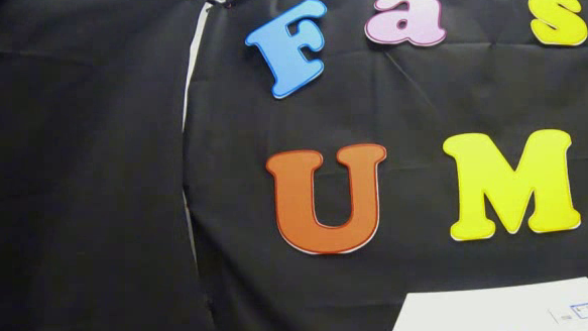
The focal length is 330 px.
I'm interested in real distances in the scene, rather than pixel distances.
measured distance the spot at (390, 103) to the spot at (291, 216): 39.0 cm
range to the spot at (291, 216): 78.1 cm
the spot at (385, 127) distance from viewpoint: 74.7 cm
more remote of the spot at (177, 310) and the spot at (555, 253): the spot at (177, 310)
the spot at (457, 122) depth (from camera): 68.2 cm
